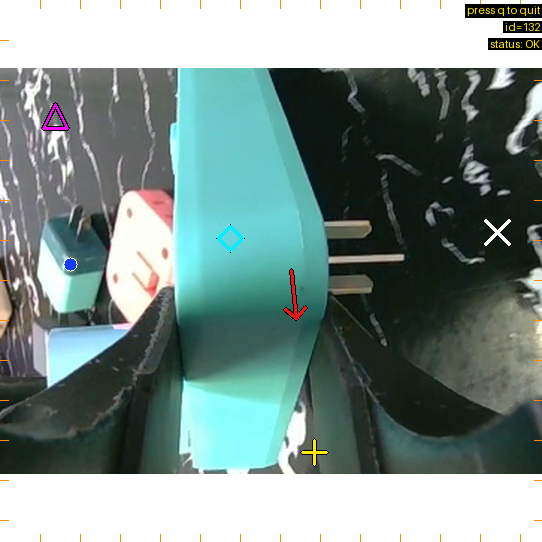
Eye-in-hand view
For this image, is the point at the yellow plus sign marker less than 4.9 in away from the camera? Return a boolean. false
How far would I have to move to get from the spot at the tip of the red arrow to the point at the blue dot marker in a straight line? Looks like 9.4 in.
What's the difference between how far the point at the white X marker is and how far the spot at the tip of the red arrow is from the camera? 1.7 in farther.
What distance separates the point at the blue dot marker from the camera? Close to 12.9 in.
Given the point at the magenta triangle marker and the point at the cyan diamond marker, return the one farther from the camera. My answer is the point at the magenta triangle marker.
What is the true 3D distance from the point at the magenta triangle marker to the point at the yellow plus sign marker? Somewhere around 11.0 in.
